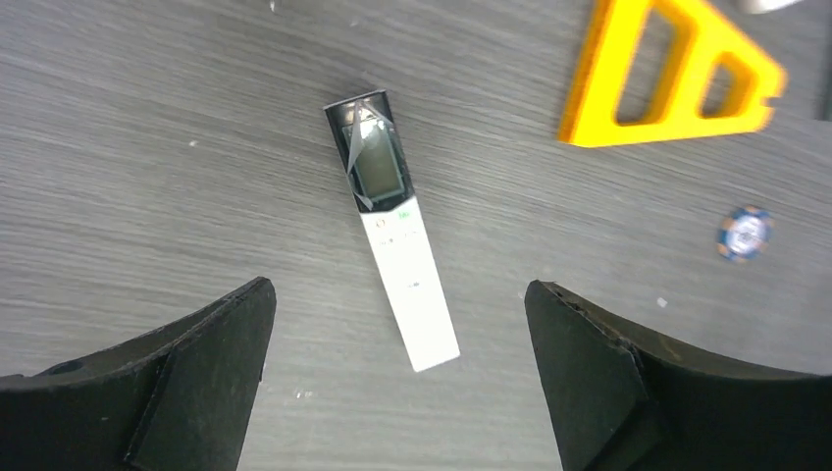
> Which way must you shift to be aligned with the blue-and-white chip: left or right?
I'd say right.
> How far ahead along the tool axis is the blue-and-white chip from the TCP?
Looks like 11 cm.
